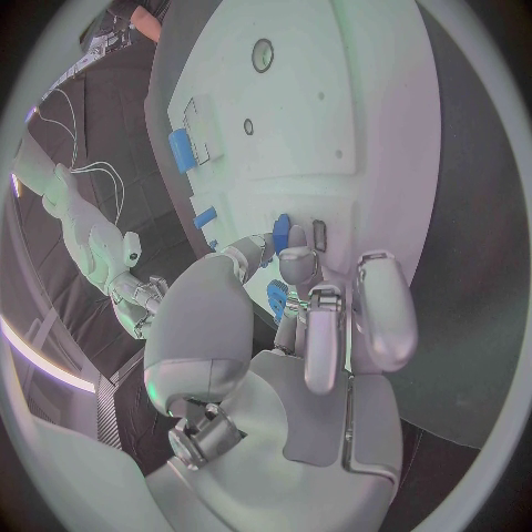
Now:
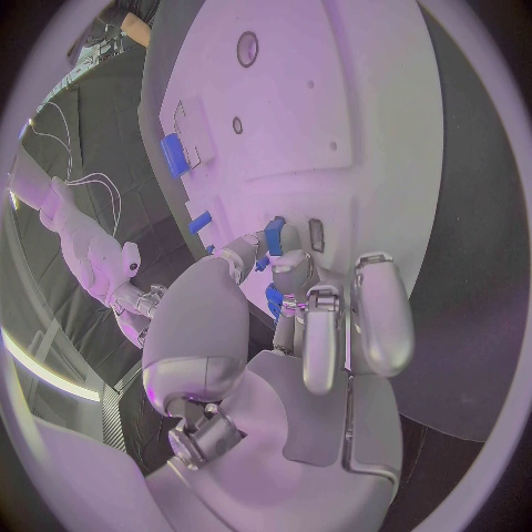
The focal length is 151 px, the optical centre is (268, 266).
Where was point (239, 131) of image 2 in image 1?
[250, 132]
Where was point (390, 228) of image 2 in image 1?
[389, 233]
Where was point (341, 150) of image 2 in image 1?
[346, 158]
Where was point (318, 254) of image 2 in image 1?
[321, 253]
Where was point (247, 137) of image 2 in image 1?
[257, 139]
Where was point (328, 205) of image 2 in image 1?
[332, 208]
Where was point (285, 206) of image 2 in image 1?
[291, 207]
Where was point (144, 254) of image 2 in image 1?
[145, 246]
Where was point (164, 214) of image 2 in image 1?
[167, 208]
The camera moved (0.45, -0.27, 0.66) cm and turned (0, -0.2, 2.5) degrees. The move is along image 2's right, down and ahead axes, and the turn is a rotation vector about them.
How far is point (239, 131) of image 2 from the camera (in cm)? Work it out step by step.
Match in image 1: (250, 132)
Lens distortion: too large to triangulate
Depth ≈ 10.9 cm
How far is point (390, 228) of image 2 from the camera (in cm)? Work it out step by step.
Match in image 1: (389, 233)
Lens distortion: too large to triangulate
Depth ≈ 7.5 cm
